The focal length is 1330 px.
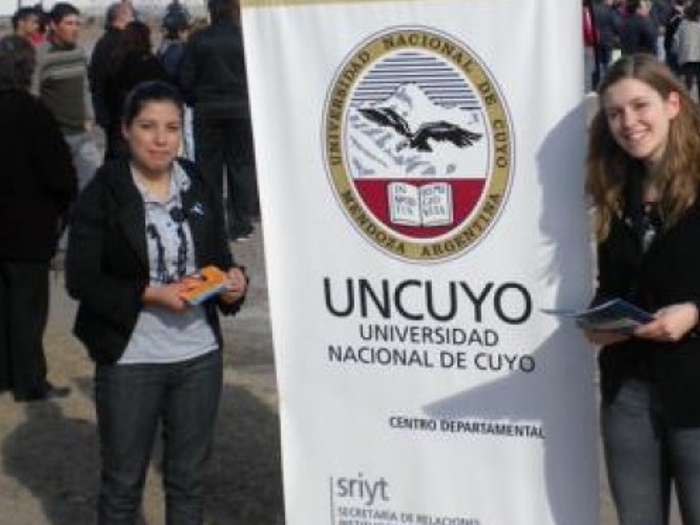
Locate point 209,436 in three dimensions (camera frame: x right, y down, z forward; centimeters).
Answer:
(-44, 54, 424)

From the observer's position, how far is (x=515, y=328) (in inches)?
148

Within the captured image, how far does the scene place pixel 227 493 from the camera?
18.1ft

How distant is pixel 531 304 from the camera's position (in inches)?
147

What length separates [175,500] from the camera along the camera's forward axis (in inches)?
164

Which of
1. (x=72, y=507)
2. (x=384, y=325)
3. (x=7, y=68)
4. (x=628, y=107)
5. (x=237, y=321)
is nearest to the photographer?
(x=628, y=107)

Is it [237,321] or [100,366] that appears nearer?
[100,366]

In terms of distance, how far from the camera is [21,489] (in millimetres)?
5690

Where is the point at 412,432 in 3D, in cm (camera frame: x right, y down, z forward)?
(19, 51, 399)

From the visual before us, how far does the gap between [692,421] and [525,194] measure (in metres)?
0.77

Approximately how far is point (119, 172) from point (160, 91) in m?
0.28

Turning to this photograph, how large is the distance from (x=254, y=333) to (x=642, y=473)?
4.70 meters

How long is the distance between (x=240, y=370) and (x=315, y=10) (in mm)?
3660

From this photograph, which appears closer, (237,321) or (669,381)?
(669,381)

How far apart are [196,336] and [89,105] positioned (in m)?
19.4

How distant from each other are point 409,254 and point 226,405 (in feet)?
9.52

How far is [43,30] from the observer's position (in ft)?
39.7

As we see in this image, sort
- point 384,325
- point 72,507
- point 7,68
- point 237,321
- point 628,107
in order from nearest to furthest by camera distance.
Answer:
point 628,107, point 384,325, point 72,507, point 7,68, point 237,321

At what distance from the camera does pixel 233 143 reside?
1075 centimetres

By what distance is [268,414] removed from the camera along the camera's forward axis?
6474mm

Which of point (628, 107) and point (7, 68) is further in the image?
point (7, 68)

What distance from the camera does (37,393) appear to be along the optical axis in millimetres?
6868

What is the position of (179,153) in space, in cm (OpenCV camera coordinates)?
(-53, -35, 424)
